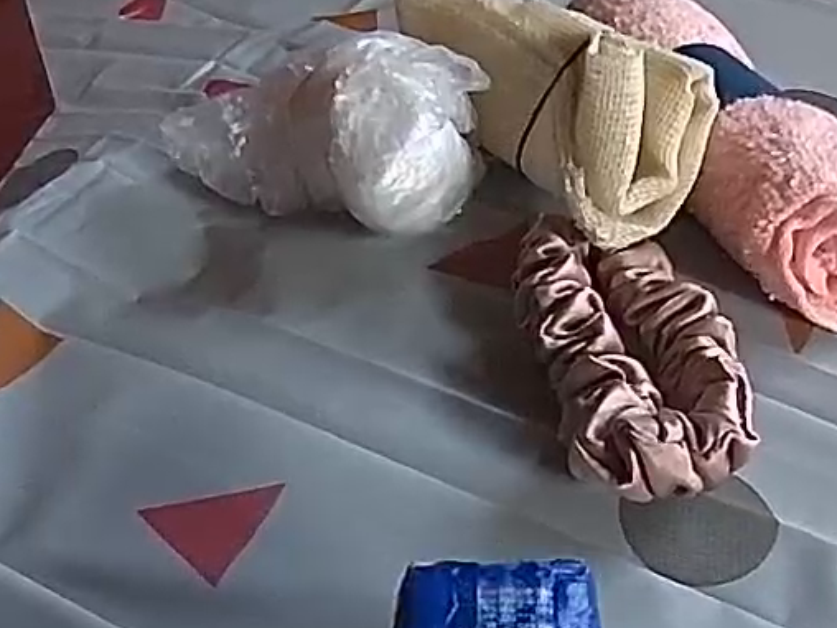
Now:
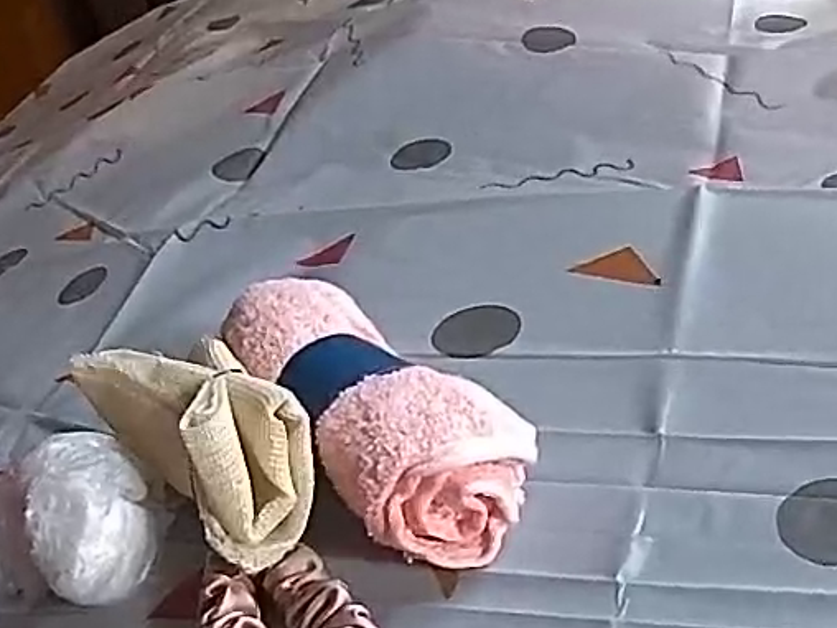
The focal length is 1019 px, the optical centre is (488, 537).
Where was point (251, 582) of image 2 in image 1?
[591, 259]
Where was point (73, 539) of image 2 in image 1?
[392, 142]
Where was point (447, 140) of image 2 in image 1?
out of view
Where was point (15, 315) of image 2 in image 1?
out of view
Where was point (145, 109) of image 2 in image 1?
out of view
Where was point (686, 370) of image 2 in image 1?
out of view
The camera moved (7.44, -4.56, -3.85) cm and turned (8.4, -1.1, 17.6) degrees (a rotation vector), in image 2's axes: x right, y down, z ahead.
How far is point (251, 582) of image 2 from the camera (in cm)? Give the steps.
Match in image 1: (591, 259)
Lens distortion: small
Corrected for the turn = (591, 259) rotated by (-8.4, 1.1, -17.6) degrees = (543, 392)
Parallax in x = 543 − 251 = 292 px
Pixels from centre = 543 − 488 = 55 px
Depth = (focal length × move right − pixels from centre × move ahead) ÷ parallax = (1019 × 7.44 − 55 × (-3.85)) ÷ 292 = (7581.36 − (-211.75)) ÷ 292 = 7793.11 ÷ 292 = 26.7 cm
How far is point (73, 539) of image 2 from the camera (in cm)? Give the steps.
Match in image 1: (392, 142)
Lens distortion: too large to triangulate
Depth ≈ 25.8 cm
